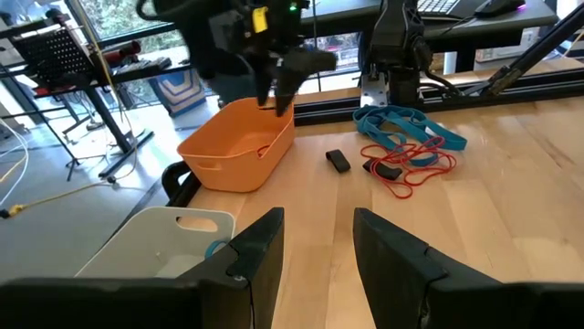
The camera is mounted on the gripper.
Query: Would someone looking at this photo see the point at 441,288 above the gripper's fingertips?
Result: No.
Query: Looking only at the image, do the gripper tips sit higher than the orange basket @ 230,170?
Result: No.
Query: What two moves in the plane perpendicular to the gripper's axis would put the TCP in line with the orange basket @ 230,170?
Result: Left: 11 cm, down: 10 cm.
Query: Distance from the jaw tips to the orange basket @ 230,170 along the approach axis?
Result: About 31 cm.
